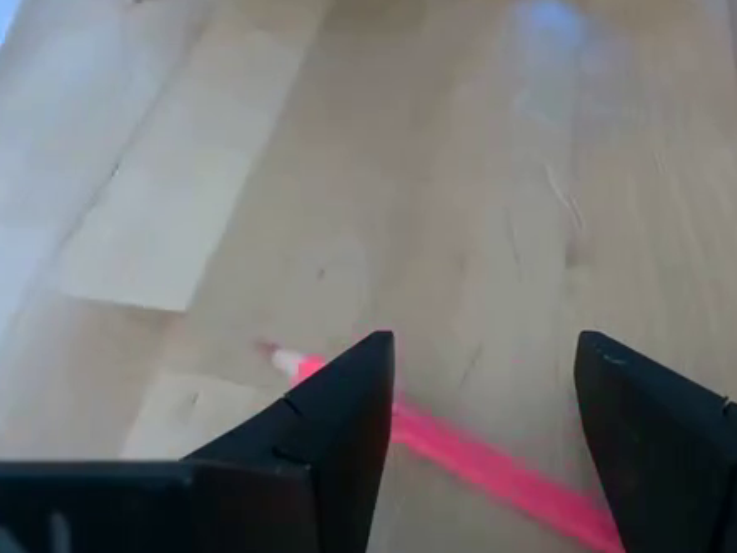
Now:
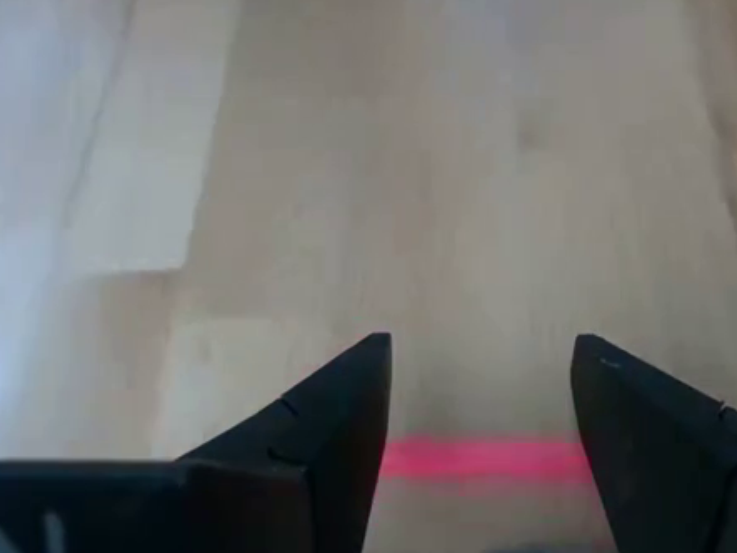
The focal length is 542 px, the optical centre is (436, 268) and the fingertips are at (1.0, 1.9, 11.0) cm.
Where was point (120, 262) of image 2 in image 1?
[117, 294]
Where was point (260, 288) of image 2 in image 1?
[263, 340]
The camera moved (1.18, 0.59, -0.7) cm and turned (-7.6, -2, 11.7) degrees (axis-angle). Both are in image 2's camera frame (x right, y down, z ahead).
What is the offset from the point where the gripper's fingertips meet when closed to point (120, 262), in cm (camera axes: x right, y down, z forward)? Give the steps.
Same point in image 1: (117, 294)
Lens distortion: small
With the camera's turn undone = (117, 294) rotated by (7.6, 2, -11.7) degrees = (148, 284)
Shift in x = 148 − 120 = 28 px
Pixels from centre = 148 − 436 = -288 px
Depth = (focal length × move right − pixels from centre × move ahead) / shift = (542 × 1.18 − (-288) × (-0.7)) / 28 = (639.56 − 201.6) / 28 = 437.96 / 28 = 15.6 cm
Right of the camera = (x − centre x) × depth / focal length = (120 − 436) × 15.6 / 542 = -9.1 cm
Down from the camera = (y − centre y) × depth / focal length = (262 − 268) × 15.6 / 542 = -0.2 cm
Offset = (right, down, depth) − fingertips = (-9.1, -0.2, 15.6) − (1.0, 1.9, 11.0) = (-10.1, -2.1, 4.6) cm
Is that point where the fingertips would close? no
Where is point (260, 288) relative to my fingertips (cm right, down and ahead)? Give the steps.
Same point in image 1: (263, 340)
Lens distortion: small
With the camera's turn undone = (263, 340) rotated by (7.6, 2, -11.7) degrees = (296, 299)
Shift in x = 296 − 260 = 36 px
Pixels from centre = 296 − 436 = -140 px
Depth = (focal length × move right − pixels from centre × move ahead) / shift = (542 × 1.18 − (-140) × (-0.7)) / 36 = (639.56 − 98) / 36 = 541.56 / 36 = 15.0 cm
Right of the camera = (x − centre x) × depth / focal length = (260 − 436) × 15.0 / 542 = -4.9 cm
Down from the camera = (y − centre y) × depth / focal length = (288 − 268) × 15.0 / 542 = 0.6 cm
Offset = (right, down, depth) − fingertips = (-4.9, 0.6, 15.0) − (1.0, 1.9, 11.0) = (-5.9, -1.3, 4.0) cm
Is that point where the fingertips would close? no
